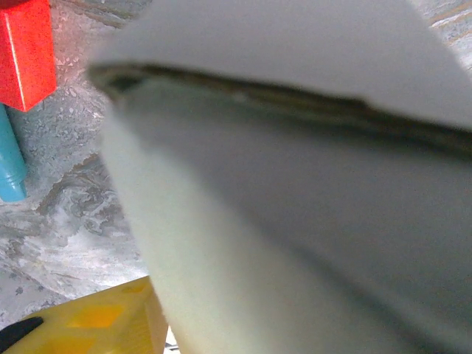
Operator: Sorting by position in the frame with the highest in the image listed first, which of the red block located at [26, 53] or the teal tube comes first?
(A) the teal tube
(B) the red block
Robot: B
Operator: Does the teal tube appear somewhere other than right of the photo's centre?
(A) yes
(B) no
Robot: A
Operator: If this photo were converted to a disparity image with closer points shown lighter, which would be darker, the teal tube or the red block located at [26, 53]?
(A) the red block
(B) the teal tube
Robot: B
